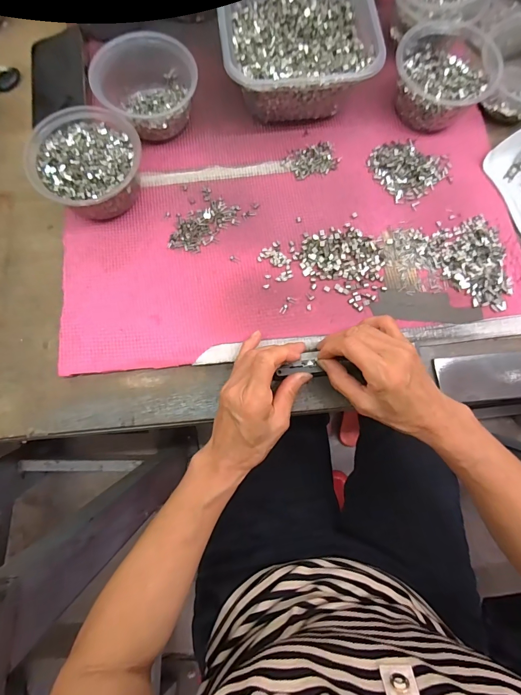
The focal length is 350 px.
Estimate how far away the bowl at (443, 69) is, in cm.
42.1
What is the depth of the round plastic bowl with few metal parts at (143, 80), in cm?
40.9
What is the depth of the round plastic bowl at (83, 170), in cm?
38.9
